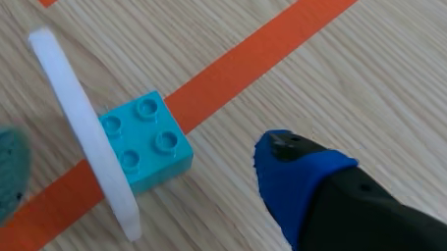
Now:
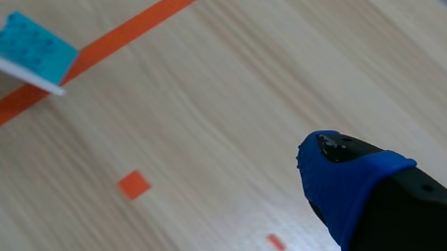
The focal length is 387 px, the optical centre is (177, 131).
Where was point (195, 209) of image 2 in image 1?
out of view
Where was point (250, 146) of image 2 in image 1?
out of view
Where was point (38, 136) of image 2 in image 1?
[157, 228]
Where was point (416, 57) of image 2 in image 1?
out of view
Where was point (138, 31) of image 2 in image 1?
[319, 17]
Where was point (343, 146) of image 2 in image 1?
on the gripper
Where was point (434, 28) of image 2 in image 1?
out of view
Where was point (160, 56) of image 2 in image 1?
[368, 60]
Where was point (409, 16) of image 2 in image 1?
out of view
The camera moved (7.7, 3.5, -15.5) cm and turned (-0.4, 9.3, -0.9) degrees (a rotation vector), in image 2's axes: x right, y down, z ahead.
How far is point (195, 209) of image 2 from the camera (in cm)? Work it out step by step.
In image 1: out of view, so can't triangulate
Depth ≈ 30.7 cm
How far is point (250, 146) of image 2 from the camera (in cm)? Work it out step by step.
In image 1: out of view, so can't triangulate
Depth ≈ 33.3 cm
